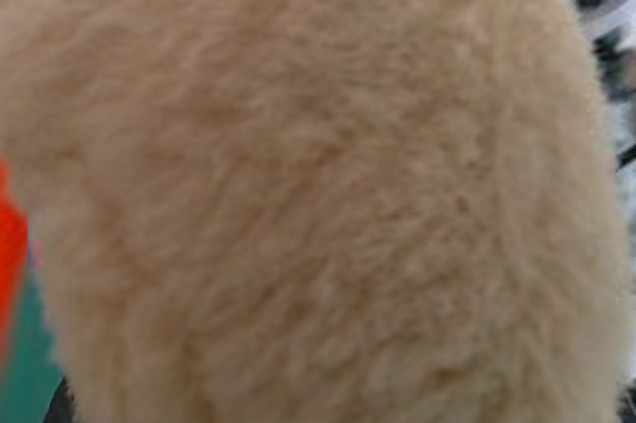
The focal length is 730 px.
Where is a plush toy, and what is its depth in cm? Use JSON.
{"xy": [328, 199], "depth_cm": 5.6}
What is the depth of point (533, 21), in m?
0.061
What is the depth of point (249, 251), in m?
0.056
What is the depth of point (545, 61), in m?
0.060
